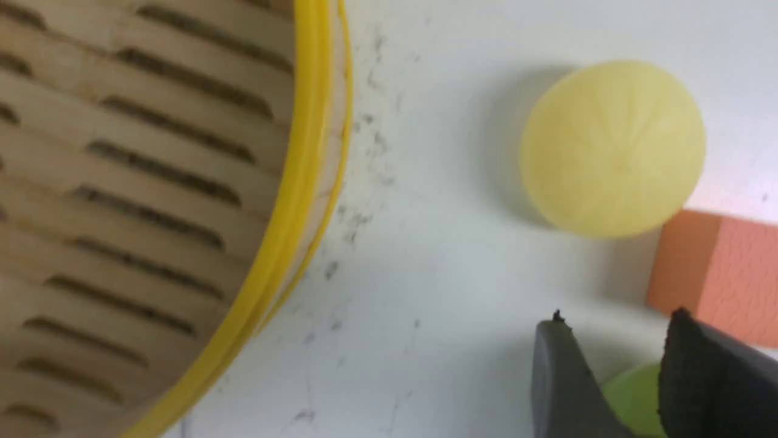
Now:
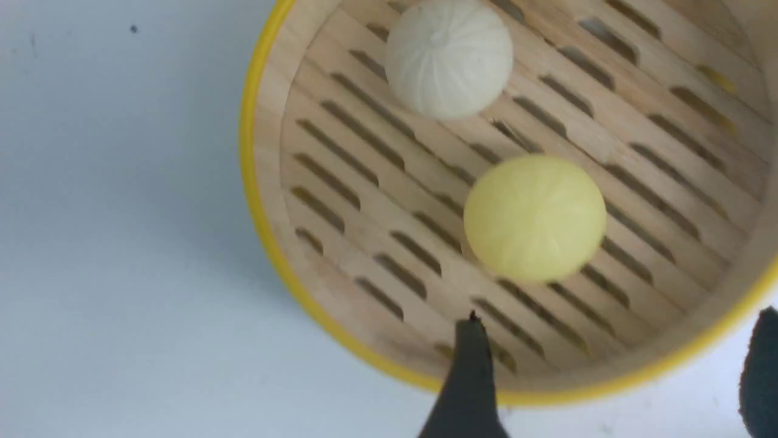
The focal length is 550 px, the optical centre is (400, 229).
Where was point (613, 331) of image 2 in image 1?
[208, 287]
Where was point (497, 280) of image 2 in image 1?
[48, 277]
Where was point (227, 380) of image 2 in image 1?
out of view
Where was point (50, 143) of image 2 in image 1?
out of view
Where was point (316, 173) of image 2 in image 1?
out of view
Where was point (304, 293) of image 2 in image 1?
out of view
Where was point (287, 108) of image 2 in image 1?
out of view
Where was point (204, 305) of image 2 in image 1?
out of view
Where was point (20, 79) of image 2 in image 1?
out of view
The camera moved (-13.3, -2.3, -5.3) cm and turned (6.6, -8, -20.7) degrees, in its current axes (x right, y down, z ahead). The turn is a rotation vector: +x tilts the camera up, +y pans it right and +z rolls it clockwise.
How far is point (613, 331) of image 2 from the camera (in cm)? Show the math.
Same point in image 1: (208, 287)
Lens distortion: small
Without the rotation = (208, 287) rotated by (-6.6, 8, 20.7) degrees = (269, 290)
Parallax in x = 269 - 613 = -344 px
Pixels from centre = 269 - 400 = -131 px
Depth = (focal length * move right - pixels from centre * move ahead) / parallax = (550 * (-13.3) - (-131) * (-5.3)) / (-344) = (-7315 - 694.3) / (-344) = -8009.3 / (-344) = 23.3 cm
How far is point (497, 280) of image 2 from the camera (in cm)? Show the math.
Same point in image 1: (48, 277)
Lens distortion: small
Without the rotation = (48, 277) rotated by (-6.6, 8, 20.7) degrees = (140, 228)
Parallax in x = 140 - 497 = -357 px
Pixels from centre = 140 - 400 = -260 px
Depth = (focal length * move right - pixels from centre * move ahead) / parallax = (550 * (-13.3) - (-260) * (-5.3)) / (-357) = (-7315 - 1378) / (-357) = -8693 / (-357) = 24.4 cm
